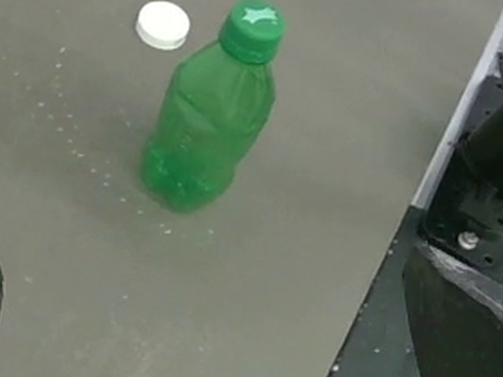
Suppose the white cap seen at (x=162, y=22) is dragged straight away from the green cap seen at (x=254, y=26). Which way does it move in the camera's view, right or left? Answer: Left.
If the white cap seen at (x=162, y=22) were pushed sideways toward the image's nearest edge, would it go left or right? Answer: Left.
